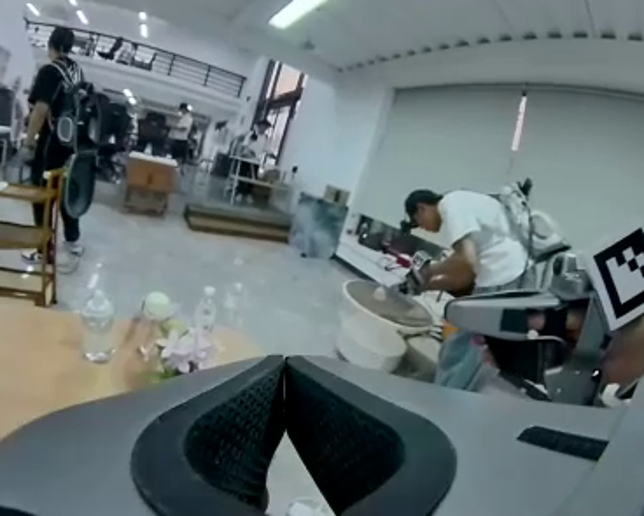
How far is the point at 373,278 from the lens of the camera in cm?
322.3

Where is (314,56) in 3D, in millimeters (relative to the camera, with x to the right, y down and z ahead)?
(-32, -2958, 3288)

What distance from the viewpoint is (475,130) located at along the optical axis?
2.493 meters

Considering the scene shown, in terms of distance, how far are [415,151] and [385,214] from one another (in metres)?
0.860

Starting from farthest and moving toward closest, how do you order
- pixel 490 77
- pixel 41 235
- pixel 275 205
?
1. pixel 275 205
2. pixel 490 77
3. pixel 41 235

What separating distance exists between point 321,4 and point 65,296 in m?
3.359

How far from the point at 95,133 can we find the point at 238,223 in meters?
2.320

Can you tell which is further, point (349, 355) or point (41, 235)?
point (349, 355)

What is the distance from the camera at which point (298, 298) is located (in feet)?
7.587

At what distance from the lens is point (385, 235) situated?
3351 mm

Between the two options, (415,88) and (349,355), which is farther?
(415,88)

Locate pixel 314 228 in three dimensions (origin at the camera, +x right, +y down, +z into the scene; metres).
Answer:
(-0.097, -0.383, 3.415)

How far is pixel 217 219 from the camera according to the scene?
3351 millimetres

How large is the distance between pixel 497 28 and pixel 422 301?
2.625m

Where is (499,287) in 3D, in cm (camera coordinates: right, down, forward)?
(74.8, 13.6, 104.6)

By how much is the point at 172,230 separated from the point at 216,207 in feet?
2.941

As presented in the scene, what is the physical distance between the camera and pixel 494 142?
7.733 feet

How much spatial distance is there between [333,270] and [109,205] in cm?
302.5

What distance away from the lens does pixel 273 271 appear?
2667 mm

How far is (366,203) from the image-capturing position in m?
3.576

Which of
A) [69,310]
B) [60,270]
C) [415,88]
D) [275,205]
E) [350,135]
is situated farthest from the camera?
[275,205]

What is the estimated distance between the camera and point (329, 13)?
2.167 meters

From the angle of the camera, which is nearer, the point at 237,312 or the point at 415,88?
the point at 237,312
